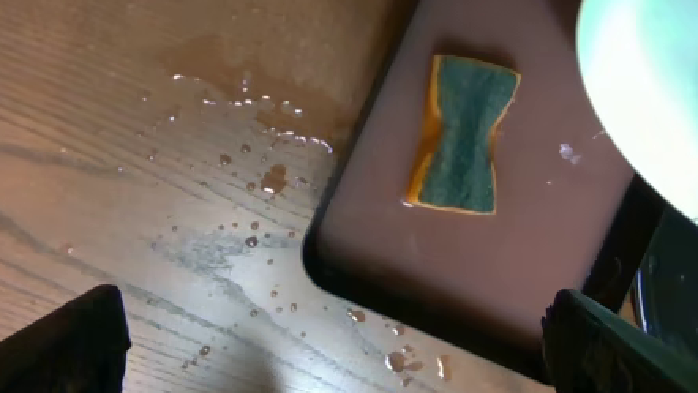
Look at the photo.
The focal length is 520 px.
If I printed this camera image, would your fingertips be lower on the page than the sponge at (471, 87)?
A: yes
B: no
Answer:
A: yes
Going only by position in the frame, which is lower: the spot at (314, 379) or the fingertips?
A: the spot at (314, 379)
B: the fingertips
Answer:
A: the spot at (314, 379)
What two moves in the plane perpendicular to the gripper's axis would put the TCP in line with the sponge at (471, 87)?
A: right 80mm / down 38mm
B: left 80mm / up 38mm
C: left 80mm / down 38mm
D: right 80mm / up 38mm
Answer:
A: right 80mm / down 38mm
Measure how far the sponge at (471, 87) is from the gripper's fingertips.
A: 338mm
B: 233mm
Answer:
B: 233mm
